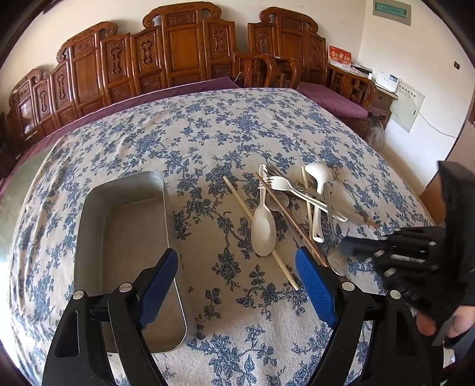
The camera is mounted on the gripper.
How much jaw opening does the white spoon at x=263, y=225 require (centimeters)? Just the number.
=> 2.9
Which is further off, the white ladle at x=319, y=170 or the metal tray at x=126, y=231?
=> white ladle
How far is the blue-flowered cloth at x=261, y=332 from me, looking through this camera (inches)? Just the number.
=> 6.0
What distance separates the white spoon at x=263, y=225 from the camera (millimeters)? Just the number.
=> 214
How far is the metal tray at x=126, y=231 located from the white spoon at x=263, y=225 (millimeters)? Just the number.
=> 185
